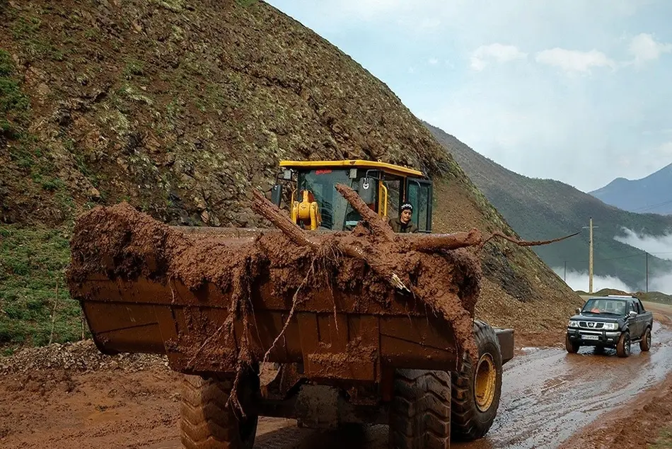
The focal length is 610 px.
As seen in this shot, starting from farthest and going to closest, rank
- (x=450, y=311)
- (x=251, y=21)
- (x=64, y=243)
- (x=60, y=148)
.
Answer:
1. (x=251, y=21)
2. (x=60, y=148)
3. (x=64, y=243)
4. (x=450, y=311)

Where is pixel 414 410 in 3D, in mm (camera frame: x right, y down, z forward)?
(620, 1461, 4781)

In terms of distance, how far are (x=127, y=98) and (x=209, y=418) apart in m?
16.2

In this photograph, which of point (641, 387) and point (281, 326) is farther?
point (641, 387)

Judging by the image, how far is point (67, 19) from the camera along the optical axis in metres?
20.7

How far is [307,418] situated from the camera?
5.07 meters

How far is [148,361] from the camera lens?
32.7ft

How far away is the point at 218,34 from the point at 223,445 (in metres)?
24.0

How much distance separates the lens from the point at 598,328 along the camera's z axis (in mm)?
14734

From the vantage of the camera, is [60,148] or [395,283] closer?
[395,283]

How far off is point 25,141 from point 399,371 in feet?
45.6

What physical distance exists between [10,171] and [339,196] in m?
10.4

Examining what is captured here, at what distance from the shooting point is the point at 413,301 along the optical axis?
3.71 m

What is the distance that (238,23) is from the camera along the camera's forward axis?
28375 mm

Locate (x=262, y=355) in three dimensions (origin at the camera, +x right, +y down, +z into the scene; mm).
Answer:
(-508, 902, 4180)

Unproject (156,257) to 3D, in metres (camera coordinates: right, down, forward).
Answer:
(-1.17, 0.21, 3.96)

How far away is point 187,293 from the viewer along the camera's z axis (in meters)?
4.03

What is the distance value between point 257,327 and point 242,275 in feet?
1.47

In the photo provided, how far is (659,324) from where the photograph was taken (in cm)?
2581

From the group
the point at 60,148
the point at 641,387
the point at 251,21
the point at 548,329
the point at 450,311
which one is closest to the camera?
the point at 450,311

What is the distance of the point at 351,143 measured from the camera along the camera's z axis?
88.8ft

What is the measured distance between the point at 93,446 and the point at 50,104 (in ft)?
43.3

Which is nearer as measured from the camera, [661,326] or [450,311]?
[450,311]
